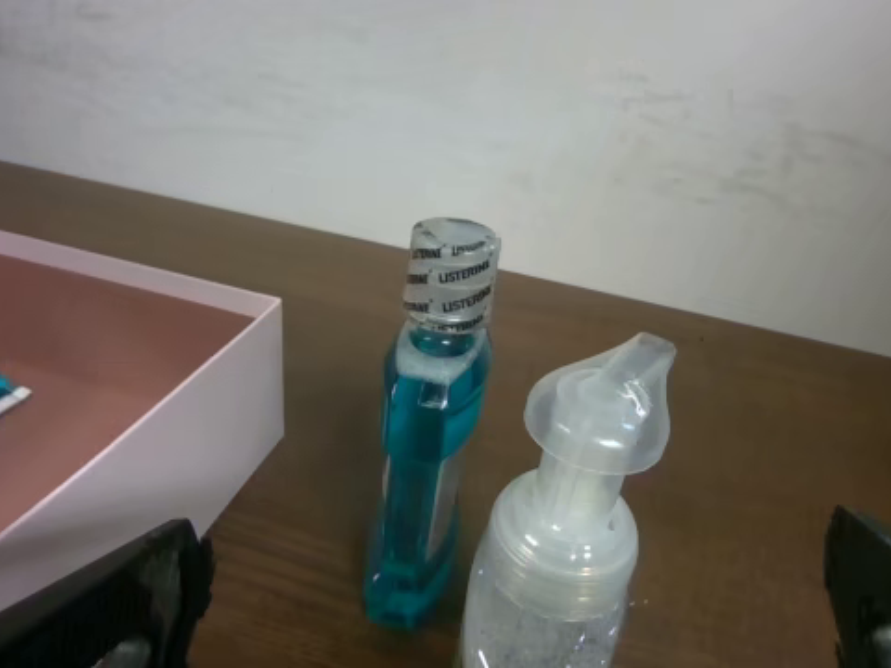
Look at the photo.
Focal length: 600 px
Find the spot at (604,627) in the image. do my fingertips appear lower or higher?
The fingertips are higher in the image.

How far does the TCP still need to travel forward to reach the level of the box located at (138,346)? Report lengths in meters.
That'd be 0.240 m.

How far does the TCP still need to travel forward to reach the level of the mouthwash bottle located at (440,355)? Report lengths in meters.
That'd be 0.115 m.

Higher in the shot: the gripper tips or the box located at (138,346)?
The box located at (138,346) is higher in the shot.

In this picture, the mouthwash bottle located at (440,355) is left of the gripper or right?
Pretty sure it's left.

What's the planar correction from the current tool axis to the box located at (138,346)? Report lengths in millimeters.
To line the gripper up with the box located at (138,346) in its own frame, it should move 206 mm left and 81 mm down.

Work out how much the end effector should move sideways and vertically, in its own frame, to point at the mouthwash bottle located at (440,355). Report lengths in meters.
It's 0.018 m left and 0.023 m down in the gripper's frame.

